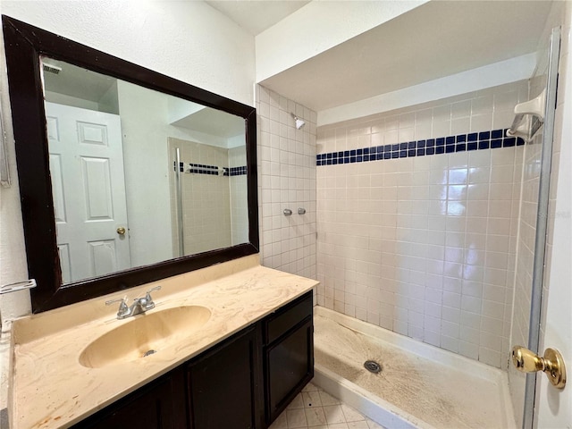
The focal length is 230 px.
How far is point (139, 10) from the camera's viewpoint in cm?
112

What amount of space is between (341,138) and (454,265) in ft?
4.48

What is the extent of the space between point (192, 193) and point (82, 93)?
668mm

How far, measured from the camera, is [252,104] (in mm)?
1675

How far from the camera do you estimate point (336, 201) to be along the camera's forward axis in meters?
2.24

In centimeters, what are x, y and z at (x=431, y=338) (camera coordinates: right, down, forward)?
(113, 96, 181)

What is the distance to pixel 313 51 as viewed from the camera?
135cm

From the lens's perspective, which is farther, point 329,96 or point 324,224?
point 324,224

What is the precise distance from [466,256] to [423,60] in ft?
4.34

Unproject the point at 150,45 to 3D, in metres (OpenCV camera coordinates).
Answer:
(-0.67, -0.84, 1.17)

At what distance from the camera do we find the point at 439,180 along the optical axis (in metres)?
1.70

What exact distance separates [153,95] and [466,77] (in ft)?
6.33

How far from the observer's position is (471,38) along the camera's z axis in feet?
4.02

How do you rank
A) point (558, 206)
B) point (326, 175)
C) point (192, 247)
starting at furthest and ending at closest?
1. point (326, 175)
2. point (192, 247)
3. point (558, 206)

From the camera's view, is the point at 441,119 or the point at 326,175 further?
the point at 326,175

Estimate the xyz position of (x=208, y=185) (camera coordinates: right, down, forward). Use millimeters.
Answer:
(-510, -191, 1541)

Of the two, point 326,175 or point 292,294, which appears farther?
point 326,175

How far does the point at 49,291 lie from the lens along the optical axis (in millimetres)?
909

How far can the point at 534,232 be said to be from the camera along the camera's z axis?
1038mm

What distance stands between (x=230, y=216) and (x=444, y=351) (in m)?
1.87

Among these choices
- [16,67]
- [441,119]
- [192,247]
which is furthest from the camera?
[441,119]

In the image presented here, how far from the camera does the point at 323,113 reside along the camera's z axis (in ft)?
7.37

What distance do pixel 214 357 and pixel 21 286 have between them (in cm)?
67
